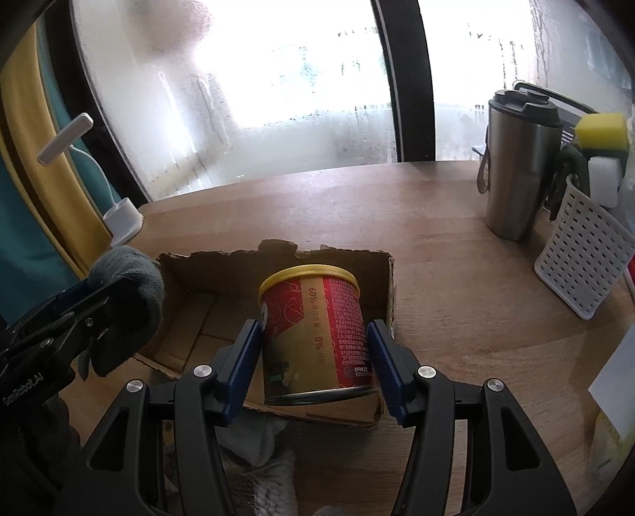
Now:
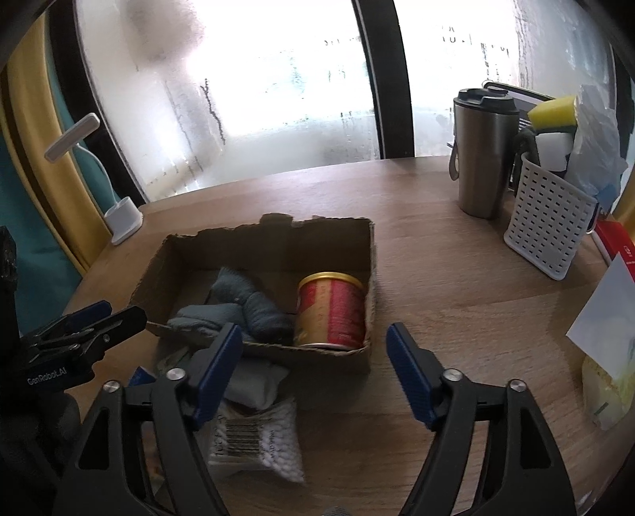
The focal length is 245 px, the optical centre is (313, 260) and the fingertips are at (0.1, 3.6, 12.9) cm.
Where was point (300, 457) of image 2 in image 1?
[296, 512]
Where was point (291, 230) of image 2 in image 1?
[296, 260]
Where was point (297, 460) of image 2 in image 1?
[293, 514]
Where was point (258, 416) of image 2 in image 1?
[253, 473]
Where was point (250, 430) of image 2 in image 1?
[246, 485]
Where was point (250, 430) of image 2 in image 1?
[246, 484]
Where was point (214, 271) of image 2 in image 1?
[212, 295]
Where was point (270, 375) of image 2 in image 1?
[267, 431]
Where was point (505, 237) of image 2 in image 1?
[536, 266]
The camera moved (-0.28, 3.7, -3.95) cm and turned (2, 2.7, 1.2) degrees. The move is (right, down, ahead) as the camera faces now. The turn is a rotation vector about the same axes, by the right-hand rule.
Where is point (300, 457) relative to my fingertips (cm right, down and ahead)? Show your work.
Same point in image 1: (296, 512)
Lens distortion: too large to triangulate
Estimated depth ≈ 13.7 cm
Right of the camera ≈ -1.0 cm
Down from the camera ≈ 14.5 cm
From the fingertips = (right, down, depth) - fingertips = (-1.0, 14.5, 13.7) - (0.1, 3.6, 12.9) = (-1.1, 10.9, 0.8) cm
Between the fingers? no
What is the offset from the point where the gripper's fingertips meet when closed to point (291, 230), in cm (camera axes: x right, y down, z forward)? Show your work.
Same point in image 1: (296, 260)
Lens distortion: small
With the camera's turn undone = (296, 260) rotated by (-2, -2.7, -1.2) degrees = (284, 269)
Shift in y = 269 - 230 = 39 px
Pixels from centre = 269 - 260 = 9 px
Depth = (focal length * move down - pixels from centre * move ahead) / shift = (245 * 3.7 - 9 * (-3.95)) / 39 = (906.5 - (-35.55)) / 39 = 942.05 / 39 = 24.2 cm
Right of the camera = (x - centre x) * depth / focal length = (291 - 313) * 24.2 / 245 = -2.2 cm
Down from the camera = (y - centre y) * depth / focal length = (230 - 260) * 24.2 / 245 = -3.0 cm
From the fingertips = (right, down, depth) - fingertips = (-2.2, -3.0, 24.2) - (0.1, 3.6, 12.9) = (-2.3, -6.6, 11.3) cm
Between the fingers? no
